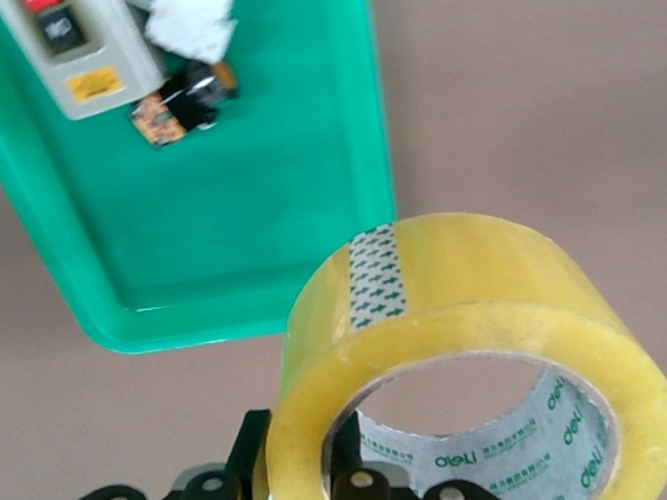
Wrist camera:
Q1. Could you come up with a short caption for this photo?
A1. A gripper holds a big roll of yellow tape beside a green tray of odds and ends.

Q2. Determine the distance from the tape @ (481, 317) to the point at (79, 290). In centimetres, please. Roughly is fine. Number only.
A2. 38

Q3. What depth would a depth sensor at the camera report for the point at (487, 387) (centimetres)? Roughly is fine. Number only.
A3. 53

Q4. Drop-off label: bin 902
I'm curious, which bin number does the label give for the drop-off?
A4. Bin 902

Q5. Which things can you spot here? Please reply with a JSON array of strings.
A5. ["roll of yellow tape", "green tray", "grey device with red and black buttons", "crumpled white piece", "small black and orange object", "black gripper"]

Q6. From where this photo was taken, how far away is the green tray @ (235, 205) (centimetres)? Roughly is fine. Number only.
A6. 41

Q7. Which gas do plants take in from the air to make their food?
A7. Carbon dioxide

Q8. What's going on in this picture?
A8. A black gripper has hold of a roll of yellowish packing tape, next to a green tray with a few small items in it on a brownish surface.

